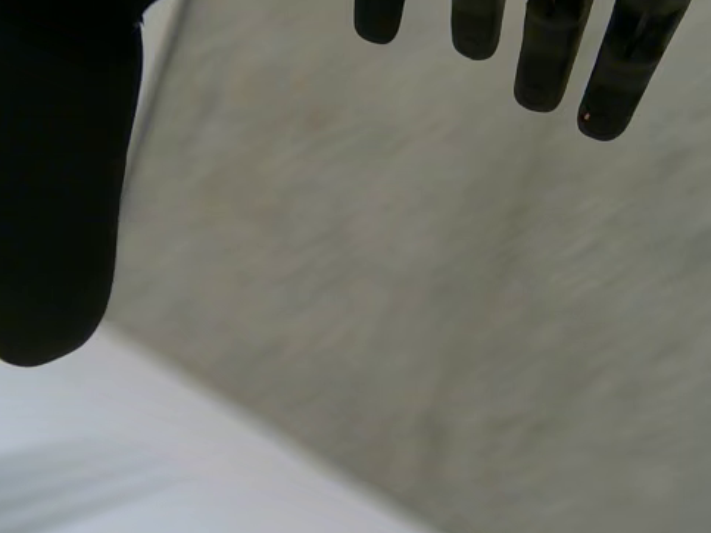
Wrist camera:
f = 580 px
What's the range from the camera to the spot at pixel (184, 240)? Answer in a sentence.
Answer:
The camera sees the spot at pixel (184, 240) at a depth of 87.2 cm.
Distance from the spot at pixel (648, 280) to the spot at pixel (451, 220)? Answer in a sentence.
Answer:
The Euclidean distance from the spot at pixel (451, 220) to the spot at pixel (648, 280) measures 21.7 cm.
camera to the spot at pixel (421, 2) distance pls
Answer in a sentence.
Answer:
The z-distance from the camera to the spot at pixel (421, 2) is 70.4 cm.
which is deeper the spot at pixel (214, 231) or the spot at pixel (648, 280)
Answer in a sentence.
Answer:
Of the pair the spot at pixel (214, 231) and the spot at pixel (648, 280), the one farther out is the spot at pixel (214, 231).
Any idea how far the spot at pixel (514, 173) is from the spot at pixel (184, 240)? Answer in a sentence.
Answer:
The real-world distance between the spot at pixel (514, 173) and the spot at pixel (184, 240) is approximately 49.5 cm.
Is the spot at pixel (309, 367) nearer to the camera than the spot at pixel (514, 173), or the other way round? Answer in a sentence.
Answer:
Of the spot at pixel (514, 173) and the spot at pixel (309, 367), nearest the camera position is the spot at pixel (514, 173).
